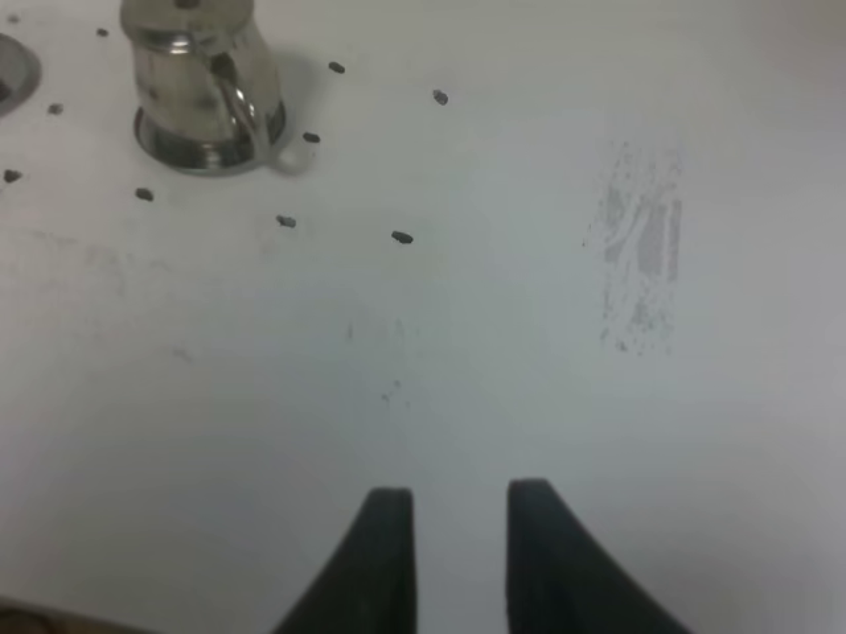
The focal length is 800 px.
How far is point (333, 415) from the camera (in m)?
0.408
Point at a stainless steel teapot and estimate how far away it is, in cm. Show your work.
Location: (209, 115)
Edges: (138, 90), (277, 73)
Span in the image = √((277 - 138)² + (90 - 73)²) = 140 px
Physical span ≈ 8.1 cm
Distance from the camera = focal length · physical span / span in the image = 800 · 8.1 / 140 = 46.3 cm
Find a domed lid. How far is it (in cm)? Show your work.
Location: (163, 25)
Edges: (123, 27), (242, 27)
Span in the image = 242 - 123 = 119 px
Physical span ≈ 6.2 cm
Distance from the camera = focal length · physical span / span in the image = 800 · 6.2 / 119 = 41.7 cm
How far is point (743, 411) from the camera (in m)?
0.421
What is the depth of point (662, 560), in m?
0.375
